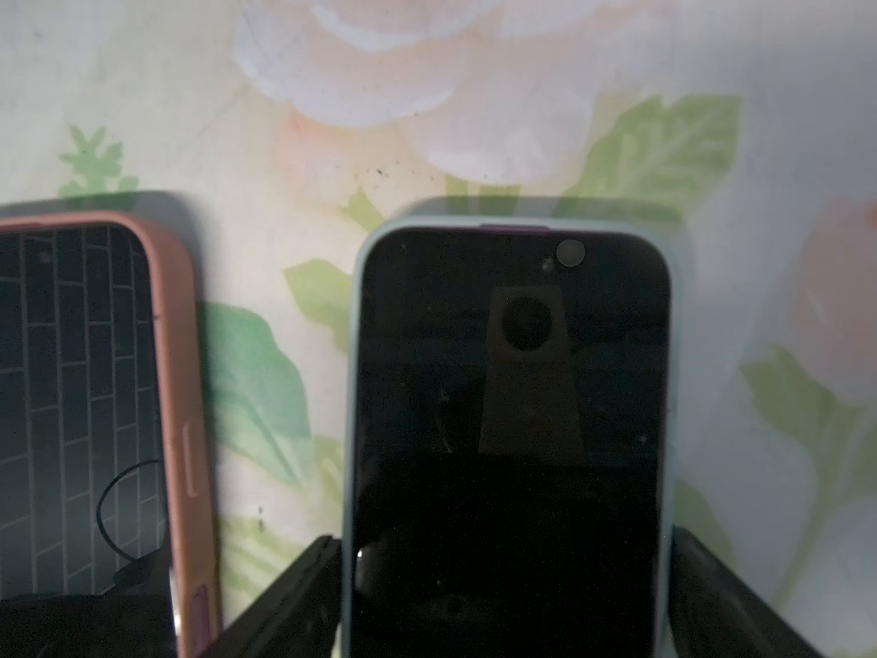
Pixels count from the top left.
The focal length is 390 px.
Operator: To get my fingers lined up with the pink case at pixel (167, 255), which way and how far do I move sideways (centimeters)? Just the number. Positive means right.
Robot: -8.1
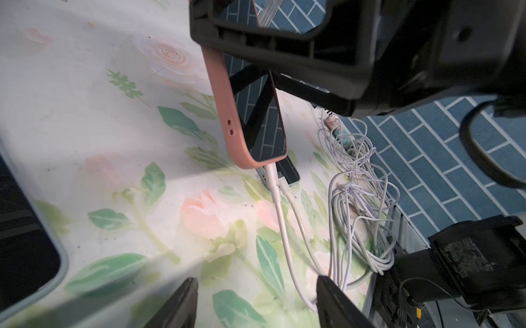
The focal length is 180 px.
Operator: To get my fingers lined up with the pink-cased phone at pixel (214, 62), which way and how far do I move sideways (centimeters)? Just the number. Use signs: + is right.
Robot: -2.0
